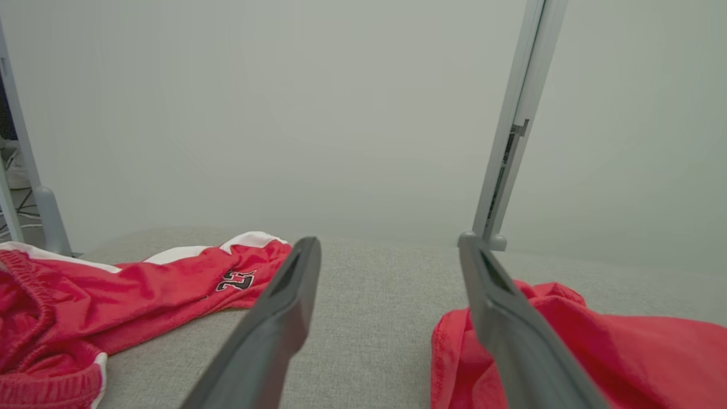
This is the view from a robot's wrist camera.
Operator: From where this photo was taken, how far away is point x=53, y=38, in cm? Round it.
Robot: 69 cm
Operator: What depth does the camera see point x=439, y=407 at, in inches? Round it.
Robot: 8 in
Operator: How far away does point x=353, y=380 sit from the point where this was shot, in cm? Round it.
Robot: 24 cm
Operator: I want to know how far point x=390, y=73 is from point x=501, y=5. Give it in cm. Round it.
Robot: 23 cm
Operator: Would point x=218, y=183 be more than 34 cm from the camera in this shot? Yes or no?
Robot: yes
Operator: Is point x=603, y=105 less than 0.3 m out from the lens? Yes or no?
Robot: no
